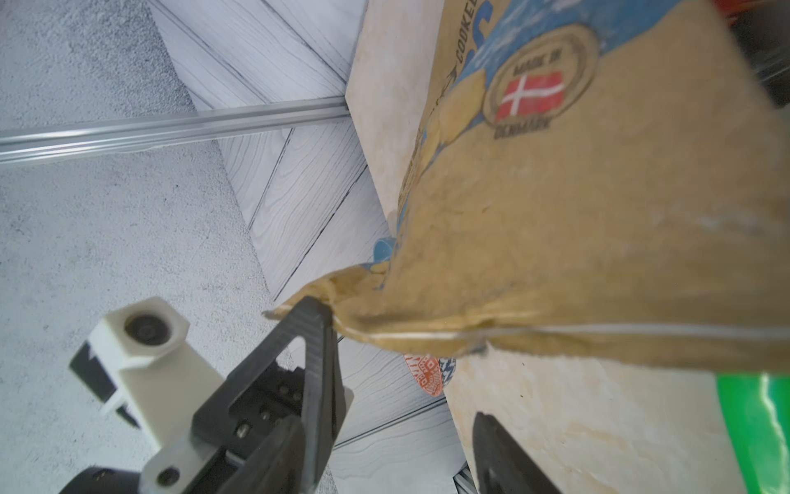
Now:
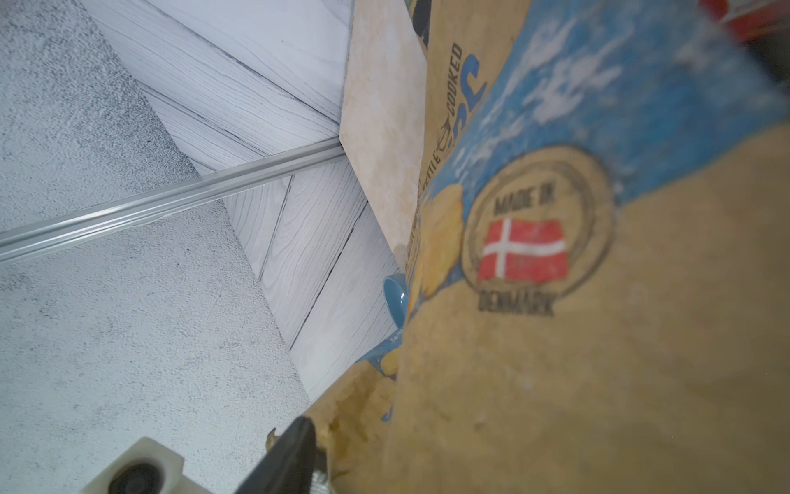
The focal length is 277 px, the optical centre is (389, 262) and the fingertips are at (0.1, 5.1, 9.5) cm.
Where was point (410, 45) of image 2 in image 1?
[432, 1]
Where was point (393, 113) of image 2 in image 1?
[406, 71]
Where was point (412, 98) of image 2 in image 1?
[428, 55]
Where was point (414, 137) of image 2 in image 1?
[426, 96]
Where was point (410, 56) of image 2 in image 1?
[431, 11]
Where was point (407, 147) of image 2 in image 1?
[416, 107]
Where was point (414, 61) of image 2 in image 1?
[434, 17]
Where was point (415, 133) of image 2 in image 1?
[428, 92]
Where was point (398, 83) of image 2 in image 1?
[416, 39]
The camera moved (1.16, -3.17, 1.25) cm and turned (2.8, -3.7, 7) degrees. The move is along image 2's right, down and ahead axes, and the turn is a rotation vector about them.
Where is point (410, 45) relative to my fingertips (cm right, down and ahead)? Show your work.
In image 1: (432, 1)
Lens distortion: small, but non-square pixels can throw off triangulation
Depth by eye ≈ 22.2 cm
Right of the camera ≈ 1.7 cm
Down from the camera ≈ -16.2 cm
From the fingertips = (right, down, depth) − fingertips = (1.7, -16.2, 22.2) − (0.1, 5.1, 9.5) = (1.6, -21.3, 12.7) cm
Between the fingers? no
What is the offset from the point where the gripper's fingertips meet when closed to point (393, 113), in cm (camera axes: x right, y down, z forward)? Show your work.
In image 1: (406, 71)
Lens distortion: small, but non-square pixels can throw off triangulation
Depth by eye ≈ 28.4 cm
Right of the camera ≈ 0.4 cm
Down from the camera ≈ -14.3 cm
From the fingertips = (right, down, depth) − fingertips = (0.4, -14.3, 28.4) − (0.1, 5.1, 9.5) = (0.3, -19.4, 18.9) cm
Between the fingers? no
